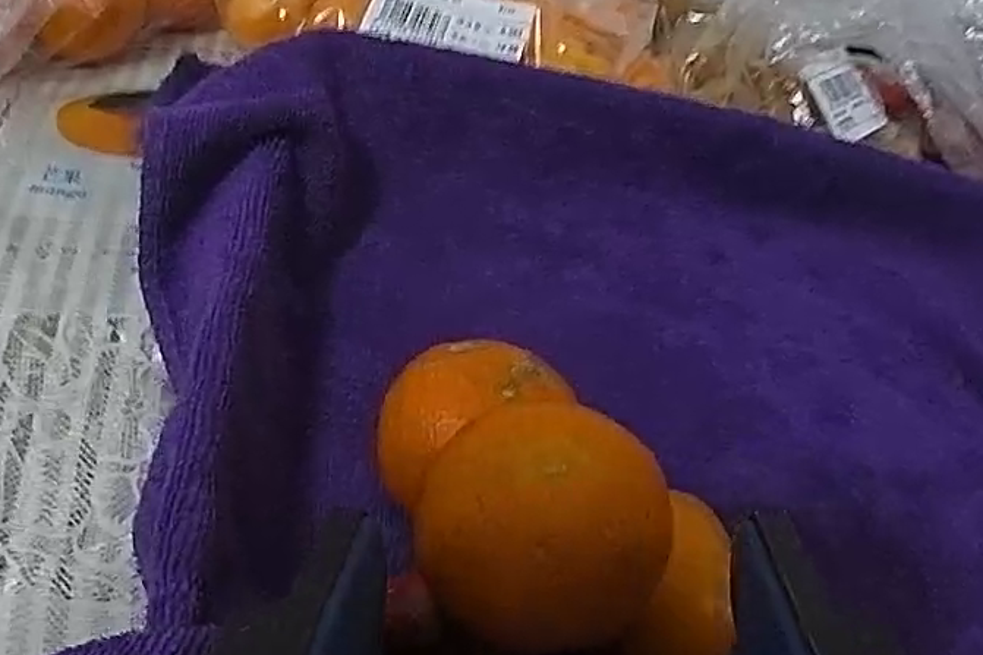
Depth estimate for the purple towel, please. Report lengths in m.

0.264m.

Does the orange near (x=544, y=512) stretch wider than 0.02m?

Yep.

